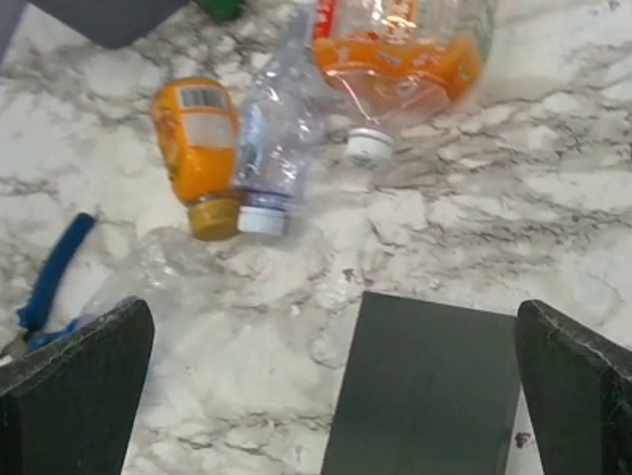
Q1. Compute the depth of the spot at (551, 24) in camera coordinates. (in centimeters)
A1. Roughly 40.3 centimeters from the viewpoint.

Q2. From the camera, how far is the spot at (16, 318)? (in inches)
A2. Somewhere near 22.7 inches.

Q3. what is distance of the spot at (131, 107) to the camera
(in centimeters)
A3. Maybe 58.8 centimeters.

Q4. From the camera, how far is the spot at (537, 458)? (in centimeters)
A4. That's 33.0 centimeters.

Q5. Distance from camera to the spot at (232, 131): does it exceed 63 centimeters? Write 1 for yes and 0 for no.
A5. 0

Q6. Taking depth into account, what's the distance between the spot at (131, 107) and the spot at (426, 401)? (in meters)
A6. It comes to 0.398 meters.

